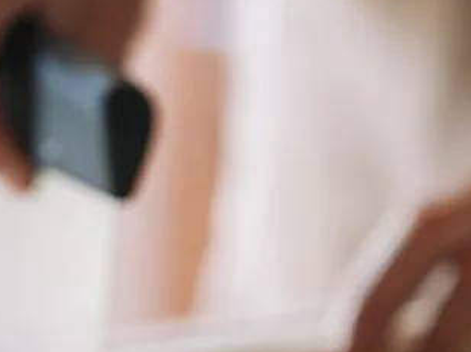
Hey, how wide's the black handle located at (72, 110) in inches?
1.3
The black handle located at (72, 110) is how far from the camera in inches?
26.2
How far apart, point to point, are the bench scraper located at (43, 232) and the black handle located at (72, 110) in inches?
2.4
